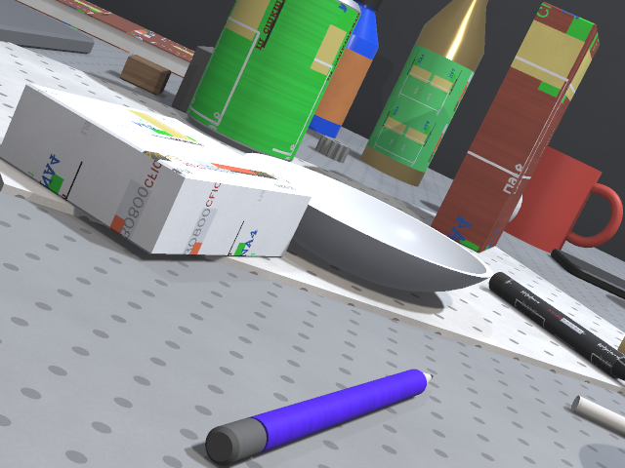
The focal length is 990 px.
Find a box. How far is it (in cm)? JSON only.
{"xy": [151, 177], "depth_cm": 30.2}
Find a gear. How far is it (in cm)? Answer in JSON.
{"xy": [332, 148], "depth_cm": 81.7}
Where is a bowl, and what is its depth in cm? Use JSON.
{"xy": [381, 224], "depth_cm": 48.0}
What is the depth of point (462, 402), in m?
0.314
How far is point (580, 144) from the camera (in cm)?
120.7
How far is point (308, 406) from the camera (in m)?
0.225
